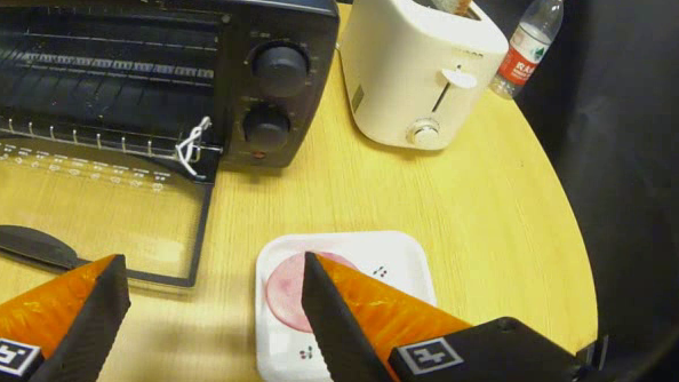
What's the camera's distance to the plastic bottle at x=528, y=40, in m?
~0.492 m.
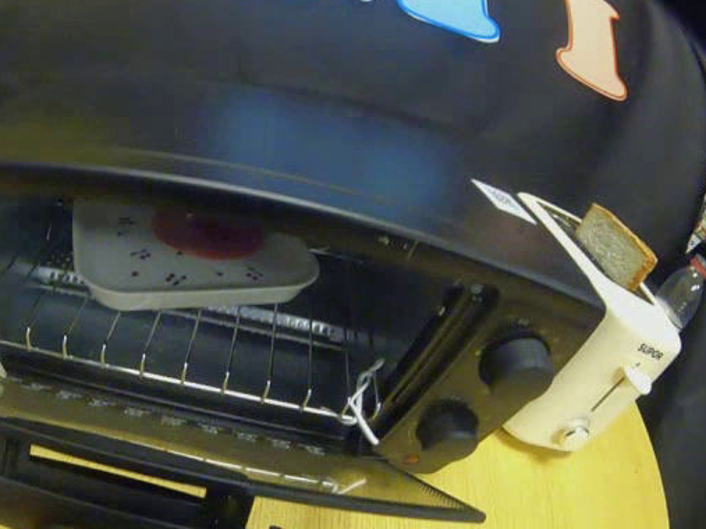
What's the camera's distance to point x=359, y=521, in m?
~0.224 m.
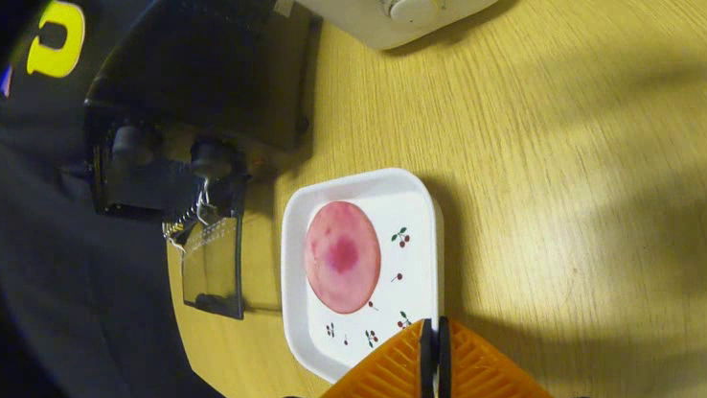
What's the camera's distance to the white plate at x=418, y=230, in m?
~0.169 m.
